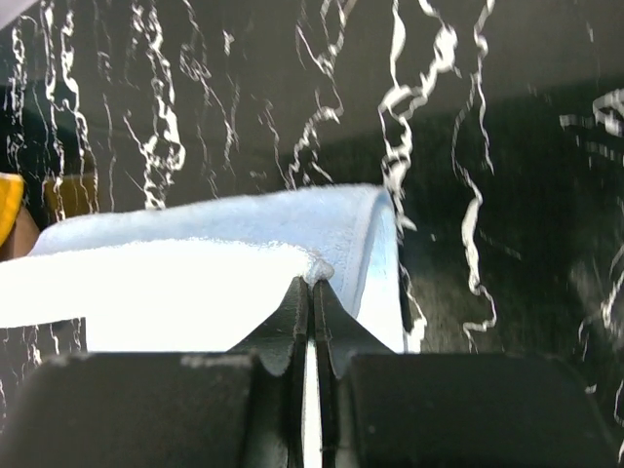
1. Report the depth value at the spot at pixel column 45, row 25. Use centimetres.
40.8
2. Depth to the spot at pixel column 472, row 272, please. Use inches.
8.0
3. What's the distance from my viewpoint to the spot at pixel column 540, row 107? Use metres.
0.181
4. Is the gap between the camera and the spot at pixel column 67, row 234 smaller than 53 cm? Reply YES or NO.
YES
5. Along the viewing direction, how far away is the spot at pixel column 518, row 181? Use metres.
0.189
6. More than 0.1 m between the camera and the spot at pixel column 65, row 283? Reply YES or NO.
YES
